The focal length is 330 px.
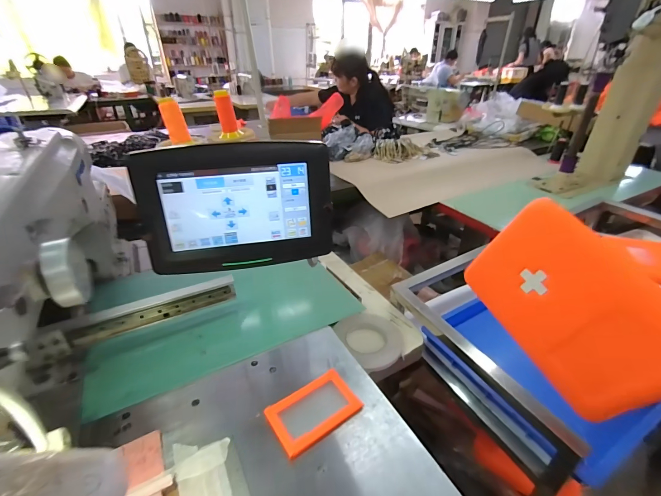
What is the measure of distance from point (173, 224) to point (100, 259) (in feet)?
1.11

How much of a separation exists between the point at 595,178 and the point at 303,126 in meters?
1.24

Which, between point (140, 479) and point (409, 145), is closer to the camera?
point (140, 479)

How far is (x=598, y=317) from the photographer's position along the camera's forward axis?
1.267 feet

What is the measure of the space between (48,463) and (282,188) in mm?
282

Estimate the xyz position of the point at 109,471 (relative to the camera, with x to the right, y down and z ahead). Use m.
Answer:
(-0.105, 0.106, 0.156)

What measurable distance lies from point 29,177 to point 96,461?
0.41 m

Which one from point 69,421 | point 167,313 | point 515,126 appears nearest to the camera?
point 69,421

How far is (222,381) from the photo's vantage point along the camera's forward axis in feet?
1.46

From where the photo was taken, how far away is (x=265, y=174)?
0.36 meters

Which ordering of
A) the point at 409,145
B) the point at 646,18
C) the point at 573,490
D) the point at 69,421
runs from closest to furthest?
the point at 69,421, the point at 573,490, the point at 646,18, the point at 409,145

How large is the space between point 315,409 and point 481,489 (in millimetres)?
534

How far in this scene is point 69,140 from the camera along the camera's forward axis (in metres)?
0.62

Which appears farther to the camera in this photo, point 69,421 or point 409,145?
point 409,145

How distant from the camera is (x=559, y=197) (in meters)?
1.24

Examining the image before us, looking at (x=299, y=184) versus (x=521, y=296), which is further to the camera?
(x=521, y=296)

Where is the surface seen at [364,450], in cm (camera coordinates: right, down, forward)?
(3.8, 22.5, 36.3)

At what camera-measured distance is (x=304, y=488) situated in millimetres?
332

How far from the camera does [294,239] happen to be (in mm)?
392

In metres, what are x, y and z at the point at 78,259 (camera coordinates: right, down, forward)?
(-0.269, 0.012, 0.347)

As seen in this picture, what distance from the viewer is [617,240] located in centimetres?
80.9

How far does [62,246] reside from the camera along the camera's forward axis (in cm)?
33.7

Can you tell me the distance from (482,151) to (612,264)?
1325 mm
